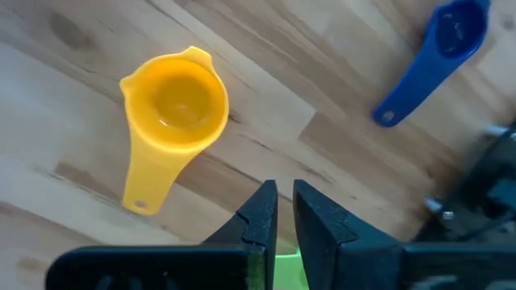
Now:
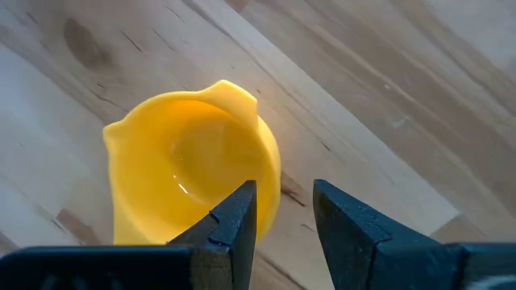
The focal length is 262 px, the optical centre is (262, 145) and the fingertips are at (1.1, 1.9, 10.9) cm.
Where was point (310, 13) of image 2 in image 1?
[226, 8]
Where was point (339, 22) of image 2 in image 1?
[242, 13]
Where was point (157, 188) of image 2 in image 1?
[151, 122]
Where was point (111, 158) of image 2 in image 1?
[127, 100]
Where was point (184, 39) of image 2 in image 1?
[148, 26]
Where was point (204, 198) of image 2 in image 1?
[177, 127]
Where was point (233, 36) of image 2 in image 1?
[182, 23]
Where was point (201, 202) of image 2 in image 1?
[175, 129]
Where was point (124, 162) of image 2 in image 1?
[135, 102]
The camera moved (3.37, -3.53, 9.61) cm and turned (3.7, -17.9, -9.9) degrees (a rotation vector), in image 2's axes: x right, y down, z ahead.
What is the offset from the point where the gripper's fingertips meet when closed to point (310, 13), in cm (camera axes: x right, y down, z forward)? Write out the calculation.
In image 1: (226, 8)
Lens distortion: small, but there's too little parallax to triangulate reliably
Depth ≈ 11.8 cm
Right of the camera = (x − centre x) × depth / focal length = (310 − 262) × 11.8 / 262 = 2.2 cm
Down from the camera = (y − centre y) × depth / focal length = (13 − 145) × 11.8 / 262 = -5.9 cm
From the fingertips = (right, down, depth) − fingertips = (2.2, -5.9, 11.8) − (1.1, 1.9, 10.9) = (1.1, -7.8, 0.9) cm
Would the fingertips close on that exact spot? no
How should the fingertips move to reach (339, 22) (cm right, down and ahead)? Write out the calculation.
In image 1: (242, 13)
Lens distortion: small, but there's too little parallax to triangulate reliably
Depth ≈ 11.7 cm
Right of the camera = (x − centre x) × depth / focal length = (339 − 262) × 11.7 / 262 = 3.4 cm
Down from the camera = (y − centre y) × depth / focal length = (22 − 145) × 11.7 / 262 = -5.5 cm
From the fingertips = (right, down, depth) − fingertips = (3.4, -5.5, 11.7) − (1.1, 1.9, 10.9) = (2.3, -7.4, 0.8) cm
Would the fingertips close on that exact spot? no
